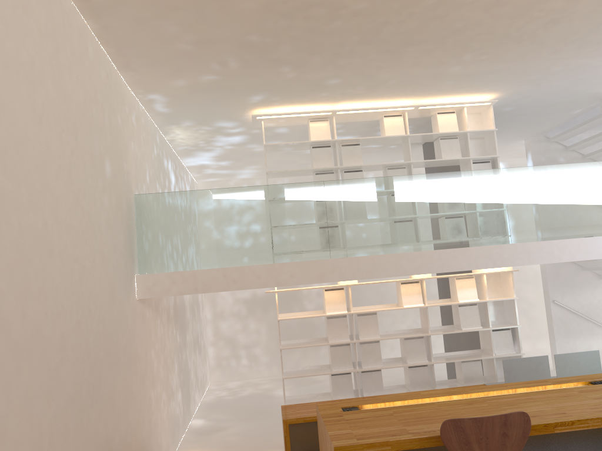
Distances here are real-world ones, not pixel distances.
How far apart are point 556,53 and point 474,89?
3.39 ft

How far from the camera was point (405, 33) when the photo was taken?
4553mm

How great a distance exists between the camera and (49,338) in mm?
2798

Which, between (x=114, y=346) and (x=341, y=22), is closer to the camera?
(x=114, y=346)

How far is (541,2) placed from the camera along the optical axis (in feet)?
14.0

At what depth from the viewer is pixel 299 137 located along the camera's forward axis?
755 cm

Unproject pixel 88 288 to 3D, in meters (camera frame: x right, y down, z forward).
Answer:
(-1.42, 0.42, 3.49)

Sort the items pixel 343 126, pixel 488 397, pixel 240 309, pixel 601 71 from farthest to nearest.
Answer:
1. pixel 240 309
2. pixel 343 126
3. pixel 601 71
4. pixel 488 397

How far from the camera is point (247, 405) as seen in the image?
795 cm

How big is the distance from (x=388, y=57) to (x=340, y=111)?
1.33 metres

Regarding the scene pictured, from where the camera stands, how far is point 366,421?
254 centimetres

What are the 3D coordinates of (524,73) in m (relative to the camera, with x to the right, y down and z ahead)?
(2.43, -1.66, 5.66)

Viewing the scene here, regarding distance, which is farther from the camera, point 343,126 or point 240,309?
point 240,309

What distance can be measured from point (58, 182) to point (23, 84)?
62 cm

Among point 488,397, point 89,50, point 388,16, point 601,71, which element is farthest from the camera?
point 601,71

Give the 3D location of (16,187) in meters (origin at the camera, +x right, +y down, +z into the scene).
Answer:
(-1.39, -0.19, 2.56)

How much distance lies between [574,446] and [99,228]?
3410 millimetres

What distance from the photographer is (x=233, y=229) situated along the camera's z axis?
4997mm

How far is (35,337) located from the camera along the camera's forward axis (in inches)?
104

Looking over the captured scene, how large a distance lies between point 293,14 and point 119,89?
5.79ft

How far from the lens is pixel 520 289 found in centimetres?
1052

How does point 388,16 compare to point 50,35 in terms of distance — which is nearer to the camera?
point 50,35

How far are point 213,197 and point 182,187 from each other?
346 cm
